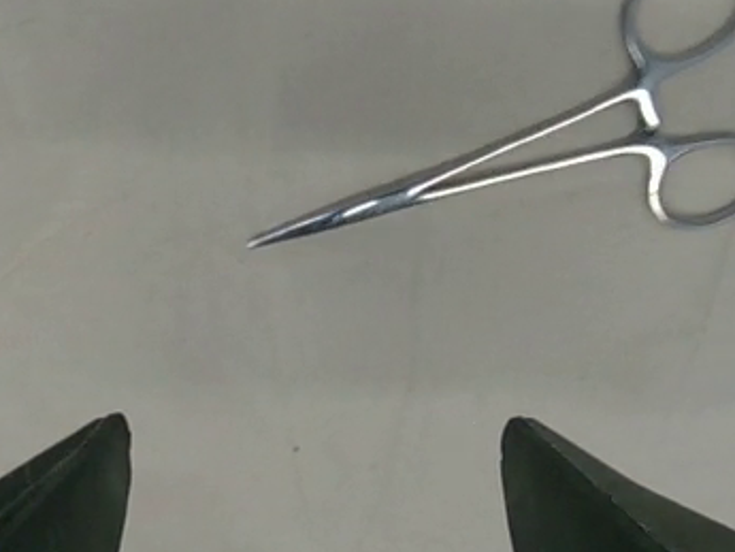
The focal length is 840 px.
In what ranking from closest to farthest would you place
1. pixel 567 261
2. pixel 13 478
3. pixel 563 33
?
pixel 13 478, pixel 563 33, pixel 567 261

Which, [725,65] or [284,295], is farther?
[284,295]

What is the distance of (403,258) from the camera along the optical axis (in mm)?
219

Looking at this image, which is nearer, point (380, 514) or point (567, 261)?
point (567, 261)

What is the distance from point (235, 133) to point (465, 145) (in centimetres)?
5.5

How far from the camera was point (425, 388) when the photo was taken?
0.782 ft

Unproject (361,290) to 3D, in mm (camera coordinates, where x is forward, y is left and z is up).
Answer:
(223, 2, -4)

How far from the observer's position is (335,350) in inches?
9.13

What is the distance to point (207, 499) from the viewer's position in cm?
25.7

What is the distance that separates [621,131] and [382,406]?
0.10 metres

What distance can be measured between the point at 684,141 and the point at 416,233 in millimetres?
67

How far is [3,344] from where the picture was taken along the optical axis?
22.9 cm

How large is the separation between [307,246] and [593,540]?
132mm

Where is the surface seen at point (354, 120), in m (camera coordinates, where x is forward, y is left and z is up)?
(0.201, 0.003, 0.036)

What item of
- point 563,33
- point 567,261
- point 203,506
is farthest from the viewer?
point 203,506

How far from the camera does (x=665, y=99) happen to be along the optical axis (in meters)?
0.20

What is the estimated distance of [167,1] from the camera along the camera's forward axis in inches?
7.39

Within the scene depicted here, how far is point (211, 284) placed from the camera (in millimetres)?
222

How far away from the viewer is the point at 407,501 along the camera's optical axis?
0.26m

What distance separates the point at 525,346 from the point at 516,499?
0.10 meters

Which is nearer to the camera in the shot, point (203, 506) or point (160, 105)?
point (160, 105)

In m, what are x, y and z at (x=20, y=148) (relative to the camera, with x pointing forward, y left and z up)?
(0.203, 0.085, 0.031)
